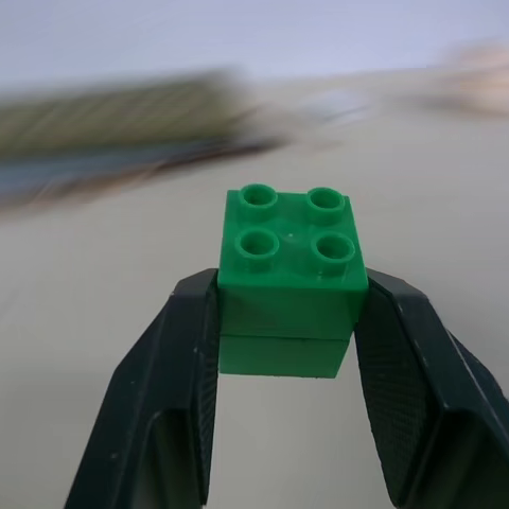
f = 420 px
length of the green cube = 0.045 m
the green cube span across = 0.030 m
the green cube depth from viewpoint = 0.087 m
